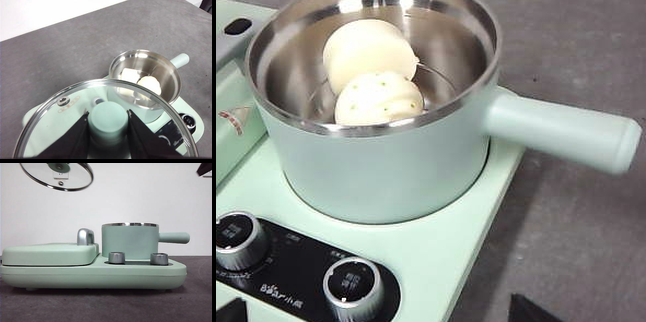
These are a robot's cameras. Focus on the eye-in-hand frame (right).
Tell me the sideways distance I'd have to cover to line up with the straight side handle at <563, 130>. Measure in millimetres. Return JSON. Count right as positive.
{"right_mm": 102}
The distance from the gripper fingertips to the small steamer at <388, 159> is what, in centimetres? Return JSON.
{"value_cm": 15.8}
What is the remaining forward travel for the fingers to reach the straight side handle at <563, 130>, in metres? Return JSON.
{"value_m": 0.161}
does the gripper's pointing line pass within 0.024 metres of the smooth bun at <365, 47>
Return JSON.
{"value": false}
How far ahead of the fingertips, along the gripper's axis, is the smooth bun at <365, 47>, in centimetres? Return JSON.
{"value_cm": 24.1}
